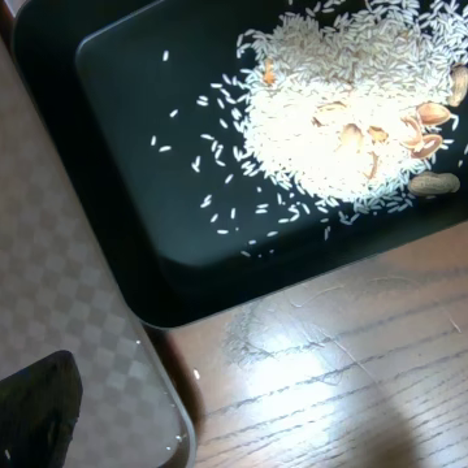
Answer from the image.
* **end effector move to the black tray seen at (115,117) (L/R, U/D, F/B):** Left: 10.1 centimetres, up: 2.8 centimetres, forward: 19.0 centimetres
